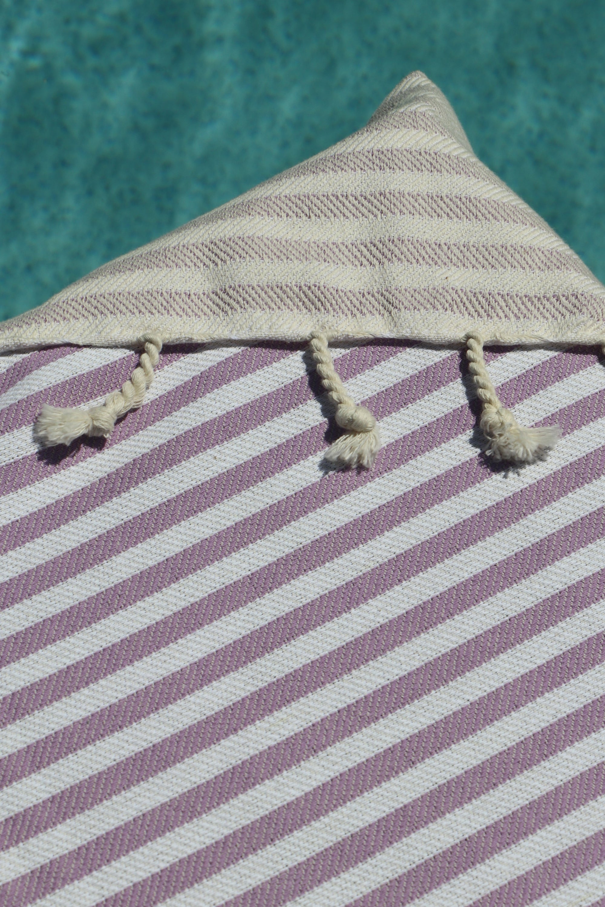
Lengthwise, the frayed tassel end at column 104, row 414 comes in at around 75 mm.
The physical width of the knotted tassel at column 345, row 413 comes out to 15 mm.
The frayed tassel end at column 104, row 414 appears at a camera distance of 590 mm.
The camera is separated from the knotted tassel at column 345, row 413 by 586 mm.
